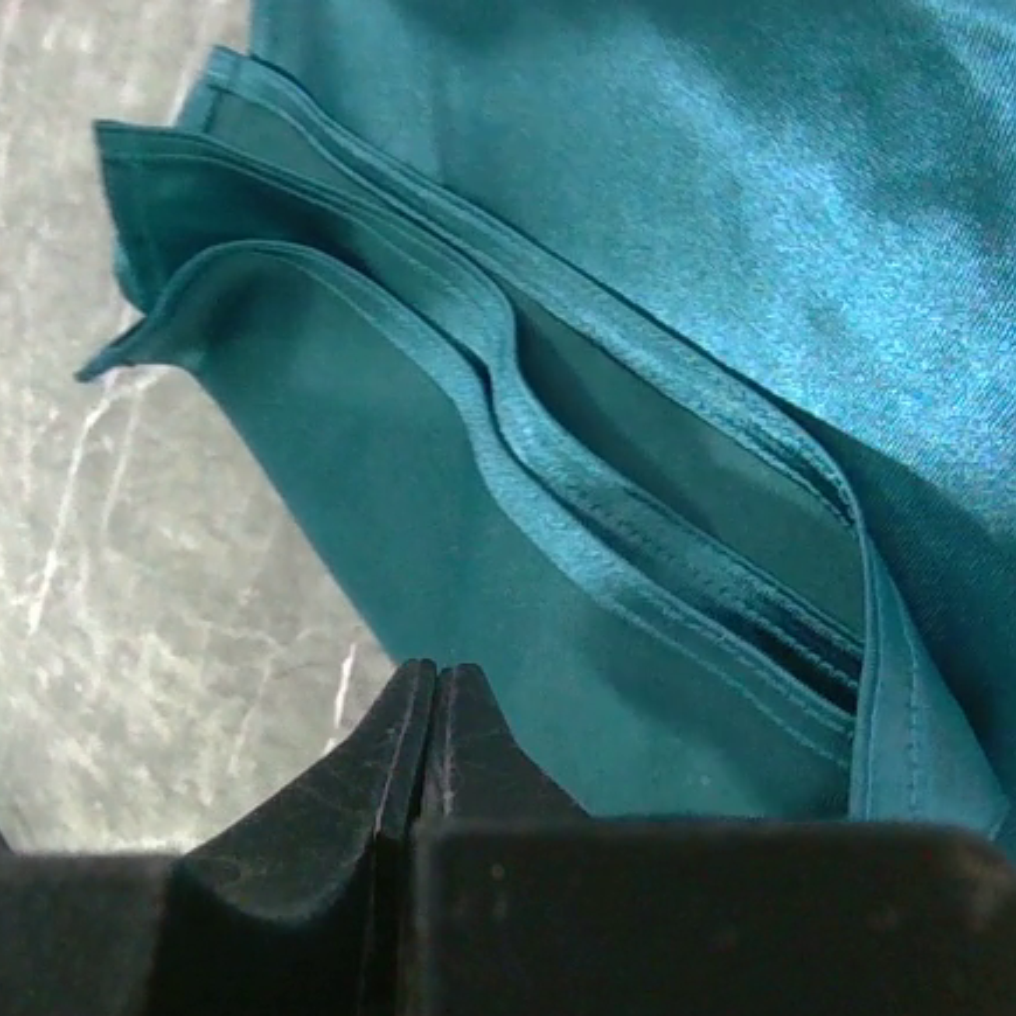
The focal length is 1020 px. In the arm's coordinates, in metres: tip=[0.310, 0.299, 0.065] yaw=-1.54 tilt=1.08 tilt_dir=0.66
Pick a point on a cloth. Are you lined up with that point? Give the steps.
Cloth: pixel (818, 360)
Spot straight below the gripper: (601, 655)
Offset right in the image ≈ 0.033 m
Offset up in the image ≈ 0.047 m
Image right, in the arm's axes = (cos(yaw), sin(yaw)) = (cos(-1.54), sin(-1.54)) = (0.031, -1.000)
Image up, in the arm's axes = (-sin(yaw), cos(yaw)) = (1.000, 0.031)
Move = offset right * image right + offset up * image up = 0.033 * (0.031, -1.000) + 0.047 * (1.000, 0.031) = (0.048, -0.032) m
Goal = tip + move = (0.310, 0.299) + (0.048, -0.032) = (0.358, 0.267) m
Distance to move = sqrt(0.048^2 + (-0.032)^2) = 0.058 m
Lined up (within 0.02 m)? 0.058 >= 0.02, so no
